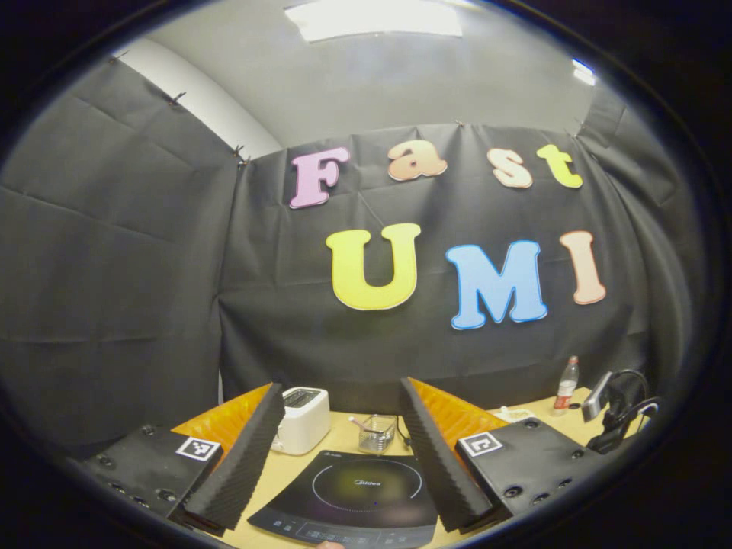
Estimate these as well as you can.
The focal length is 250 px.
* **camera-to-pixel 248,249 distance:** 98 cm
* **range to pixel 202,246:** 86 cm
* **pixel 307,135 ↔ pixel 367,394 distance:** 303 cm
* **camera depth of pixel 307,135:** 247 cm
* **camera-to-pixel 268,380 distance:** 87 cm
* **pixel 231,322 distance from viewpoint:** 91 cm
